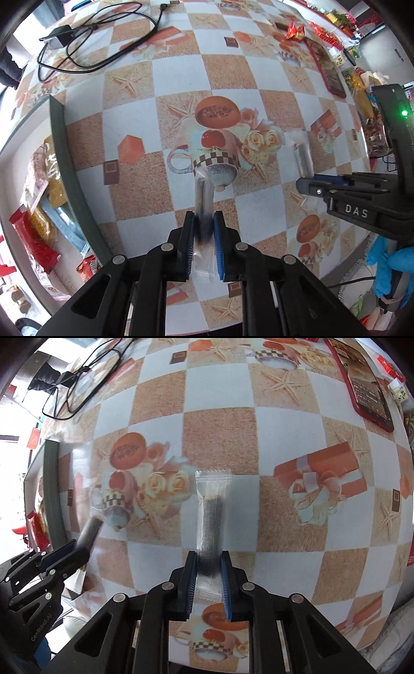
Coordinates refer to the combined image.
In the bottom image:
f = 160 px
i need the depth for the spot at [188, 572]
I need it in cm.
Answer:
9.2 cm from the camera.
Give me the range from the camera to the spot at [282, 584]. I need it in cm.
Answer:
Its depth is about 14.8 cm.
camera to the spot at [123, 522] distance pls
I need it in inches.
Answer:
Approximately 7.2 in.
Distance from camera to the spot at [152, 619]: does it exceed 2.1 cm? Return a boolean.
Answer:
True
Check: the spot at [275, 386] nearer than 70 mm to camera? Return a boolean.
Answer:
False
